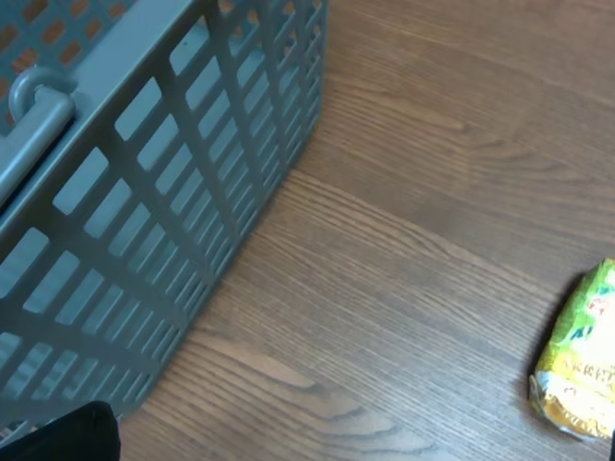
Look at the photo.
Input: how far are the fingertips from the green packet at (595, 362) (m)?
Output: about 0.308 m
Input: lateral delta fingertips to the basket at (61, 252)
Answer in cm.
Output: 11.1 cm to the left
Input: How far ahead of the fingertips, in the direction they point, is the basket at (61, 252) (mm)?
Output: about 90 mm
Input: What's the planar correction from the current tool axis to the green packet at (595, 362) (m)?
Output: 0.175 m to the right / 0.146 m down
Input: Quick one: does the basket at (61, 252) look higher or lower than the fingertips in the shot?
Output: higher
